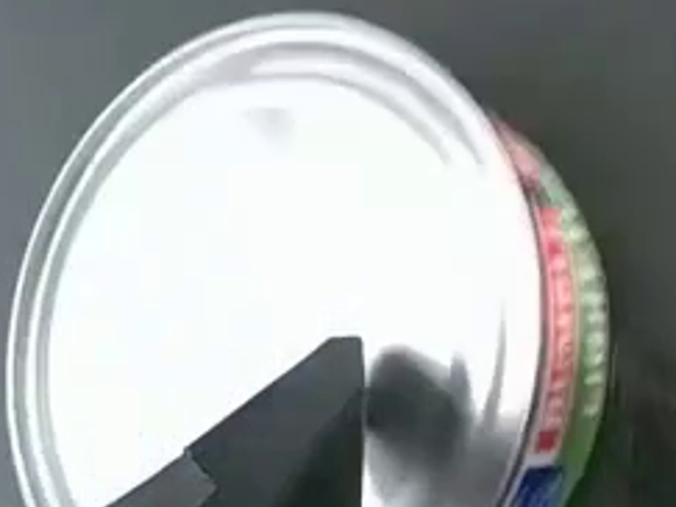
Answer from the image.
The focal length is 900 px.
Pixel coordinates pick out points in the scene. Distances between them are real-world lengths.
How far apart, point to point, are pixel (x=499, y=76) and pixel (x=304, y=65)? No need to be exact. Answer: Around 36 millimetres
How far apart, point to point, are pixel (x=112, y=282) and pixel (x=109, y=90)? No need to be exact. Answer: Around 64 millimetres
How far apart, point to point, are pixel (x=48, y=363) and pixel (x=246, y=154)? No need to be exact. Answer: Around 48 millimetres
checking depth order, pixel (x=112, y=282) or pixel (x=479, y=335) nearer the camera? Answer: Pixel (x=479, y=335)
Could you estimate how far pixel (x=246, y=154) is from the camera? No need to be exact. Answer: Around 128 millimetres
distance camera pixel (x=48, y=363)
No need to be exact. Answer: Around 146 millimetres
